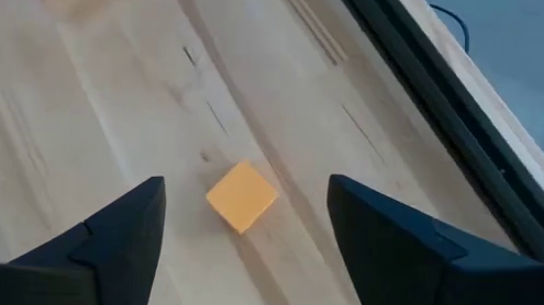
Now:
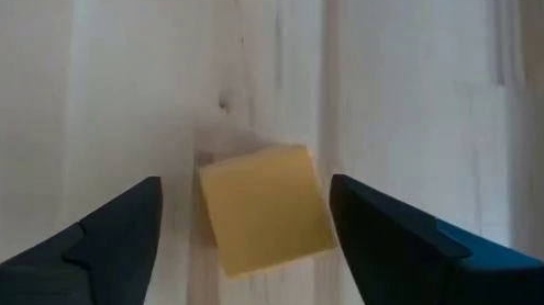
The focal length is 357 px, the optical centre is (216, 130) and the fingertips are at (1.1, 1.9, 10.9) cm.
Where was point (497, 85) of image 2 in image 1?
[334, 65]
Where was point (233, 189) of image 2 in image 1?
[227, 196]
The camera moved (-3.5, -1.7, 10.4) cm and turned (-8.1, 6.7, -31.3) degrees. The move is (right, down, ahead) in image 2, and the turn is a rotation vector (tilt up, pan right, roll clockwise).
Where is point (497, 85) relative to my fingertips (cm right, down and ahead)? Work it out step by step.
Same point in image 1: (334, 65)
Lens distortion: small
With the camera's turn undone = (334, 65) rotated by (8.1, -6.7, 31.3) degrees = (323, 77)
Parallax in x = 323 - 497 = -174 px
Pixels from centre = 323 - 216 = 107 px
Depth = (focal length * move right - pixels from centre * move ahead) / parallax = (357 * (-3.5) - 107 * 10.4) / (-174) = (-1249.5 - 1112.8) / (-174) = -2362.3 / (-174) = 13.6 cm
Right of the camera = (x - centre x) * depth / focal length = (497 - 216) * 13.6 / 357 = 10.7 cm
Down from the camera = (y - centre y) * depth / focal length = (85 - 130) * 13.6 / 357 = -1.7 cm
Offset = (right, down, depth) - fingertips = (10.7, -1.7, 13.6) - (1.1, 1.9, 10.9) = (9.6, -3.6, 2.7) cm
Between the fingers? no
